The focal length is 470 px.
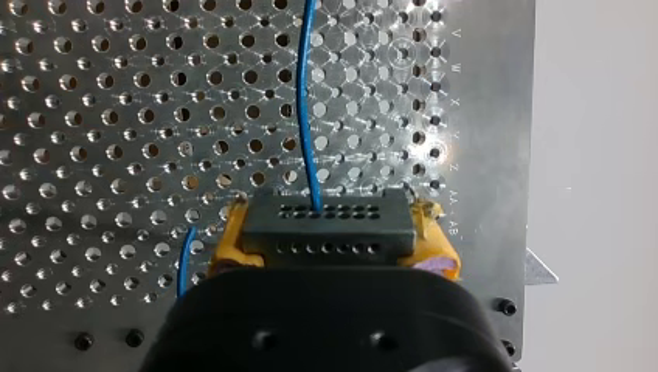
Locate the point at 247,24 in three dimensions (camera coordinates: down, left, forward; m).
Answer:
(-0.105, 0.050, 0.280)

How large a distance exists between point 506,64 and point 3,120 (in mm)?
309

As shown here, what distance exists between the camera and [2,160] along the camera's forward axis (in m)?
0.28

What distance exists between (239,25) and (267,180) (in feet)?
0.31

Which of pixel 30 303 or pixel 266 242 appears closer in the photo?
pixel 266 242

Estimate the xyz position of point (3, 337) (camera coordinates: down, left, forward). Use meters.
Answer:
(0.089, 0.211, 0.301)

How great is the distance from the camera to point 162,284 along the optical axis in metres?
0.31

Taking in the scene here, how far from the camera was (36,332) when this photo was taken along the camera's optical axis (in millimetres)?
302

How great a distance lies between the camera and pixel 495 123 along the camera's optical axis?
0.31 meters

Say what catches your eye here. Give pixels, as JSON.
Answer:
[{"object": "dark connector", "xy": [325, 225]}]

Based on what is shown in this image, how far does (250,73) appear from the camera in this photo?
288 mm

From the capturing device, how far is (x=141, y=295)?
0.31m

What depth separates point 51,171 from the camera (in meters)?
0.28

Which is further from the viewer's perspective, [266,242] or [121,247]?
[121,247]

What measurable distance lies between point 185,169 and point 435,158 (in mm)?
161

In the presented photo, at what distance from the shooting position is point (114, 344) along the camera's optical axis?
1.019 ft

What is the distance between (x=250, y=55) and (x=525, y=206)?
20.8cm
